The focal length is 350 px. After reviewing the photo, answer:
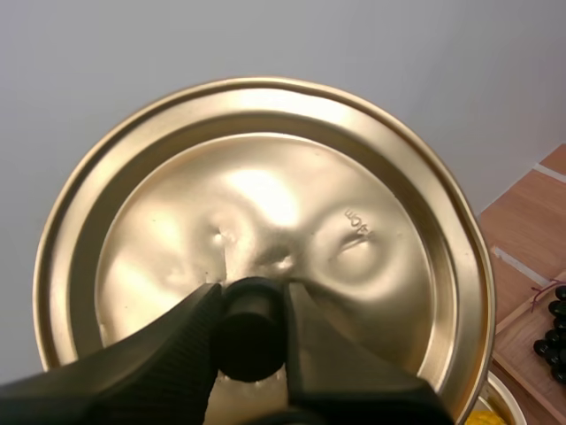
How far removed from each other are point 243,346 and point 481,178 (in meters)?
0.53

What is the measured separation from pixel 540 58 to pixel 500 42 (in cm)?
9.8

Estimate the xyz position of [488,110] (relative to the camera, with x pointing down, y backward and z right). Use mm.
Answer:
(-127, -449, 264)

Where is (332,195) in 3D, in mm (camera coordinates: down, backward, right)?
(-5, -132, 17)

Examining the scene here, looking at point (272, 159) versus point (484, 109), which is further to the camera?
point (484, 109)

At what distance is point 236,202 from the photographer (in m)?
0.13

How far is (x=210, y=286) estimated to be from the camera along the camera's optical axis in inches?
4.75

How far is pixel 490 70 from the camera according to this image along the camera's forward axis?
0.41 metres

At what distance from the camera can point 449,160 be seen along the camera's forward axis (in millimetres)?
466

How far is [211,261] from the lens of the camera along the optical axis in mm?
135

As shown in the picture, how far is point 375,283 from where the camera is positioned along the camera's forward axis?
0.13 m

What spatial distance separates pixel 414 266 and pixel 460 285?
0.02 m

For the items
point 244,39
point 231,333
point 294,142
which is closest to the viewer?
point 231,333

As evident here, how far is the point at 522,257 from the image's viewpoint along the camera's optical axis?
1.661 feet

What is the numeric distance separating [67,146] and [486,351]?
25.6cm

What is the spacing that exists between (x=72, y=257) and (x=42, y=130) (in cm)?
12.6

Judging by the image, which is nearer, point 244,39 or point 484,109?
point 244,39

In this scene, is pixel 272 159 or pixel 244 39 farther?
pixel 244 39

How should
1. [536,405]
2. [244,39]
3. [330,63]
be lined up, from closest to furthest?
[244,39] < [330,63] < [536,405]

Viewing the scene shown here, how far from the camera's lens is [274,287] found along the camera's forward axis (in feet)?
0.42

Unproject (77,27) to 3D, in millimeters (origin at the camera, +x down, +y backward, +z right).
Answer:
(-102, -193, -118)

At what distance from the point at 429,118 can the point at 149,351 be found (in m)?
0.41

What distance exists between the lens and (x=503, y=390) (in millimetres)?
372
